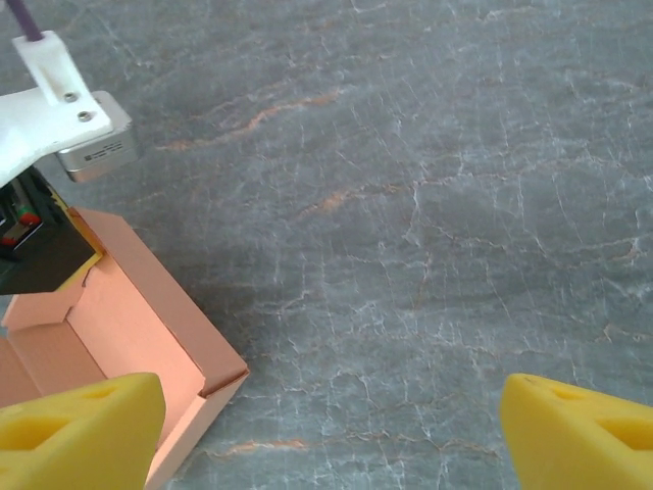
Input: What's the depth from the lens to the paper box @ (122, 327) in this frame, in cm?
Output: I'd say 27.4 cm.
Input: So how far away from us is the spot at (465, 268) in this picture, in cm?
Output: It's 26.1 cm away.
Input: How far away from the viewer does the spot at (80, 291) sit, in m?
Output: That's 0.287 m.
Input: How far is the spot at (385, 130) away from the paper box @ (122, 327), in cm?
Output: roughly 24.2 cm
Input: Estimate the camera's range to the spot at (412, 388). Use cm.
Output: 24.3 cm.
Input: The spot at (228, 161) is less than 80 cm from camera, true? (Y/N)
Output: Y.
